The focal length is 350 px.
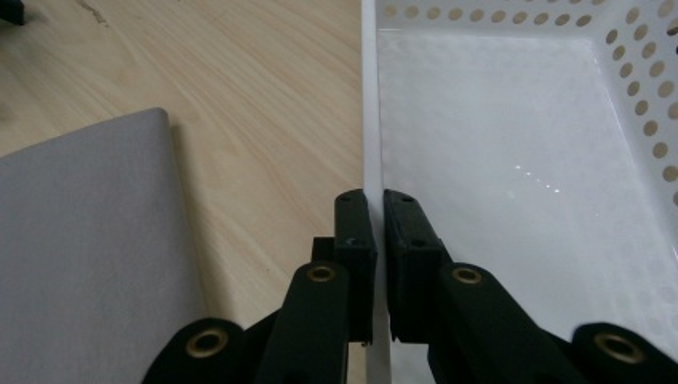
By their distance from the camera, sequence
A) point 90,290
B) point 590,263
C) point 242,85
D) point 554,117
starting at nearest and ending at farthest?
point 90,290 < point 590,263 < point 554,117 < point 242,85

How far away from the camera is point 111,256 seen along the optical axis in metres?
0.16

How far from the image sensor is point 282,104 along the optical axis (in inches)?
9.02

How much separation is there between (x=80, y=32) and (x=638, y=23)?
38.9 centimetres

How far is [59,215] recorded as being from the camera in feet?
0.57

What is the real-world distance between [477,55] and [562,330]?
0.17m

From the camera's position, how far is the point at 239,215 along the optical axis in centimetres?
19.9

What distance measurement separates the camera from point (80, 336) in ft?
0.48

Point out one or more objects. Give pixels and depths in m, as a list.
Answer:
- white basket [512, 184]: 0.197 m

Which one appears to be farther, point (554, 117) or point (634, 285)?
point (554, 117)

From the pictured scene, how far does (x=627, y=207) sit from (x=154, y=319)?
0.808ft

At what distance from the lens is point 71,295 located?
0.15 meters

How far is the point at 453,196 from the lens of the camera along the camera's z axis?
0.20m

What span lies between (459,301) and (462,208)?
139 millimetres

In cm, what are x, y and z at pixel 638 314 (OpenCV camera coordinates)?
(14.5, 5.9, 16.6)

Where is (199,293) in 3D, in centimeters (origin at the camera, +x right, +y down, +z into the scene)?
(-6.6, 4.9, 16.5)

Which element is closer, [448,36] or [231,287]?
[231,287]

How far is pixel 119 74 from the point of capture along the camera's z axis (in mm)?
252
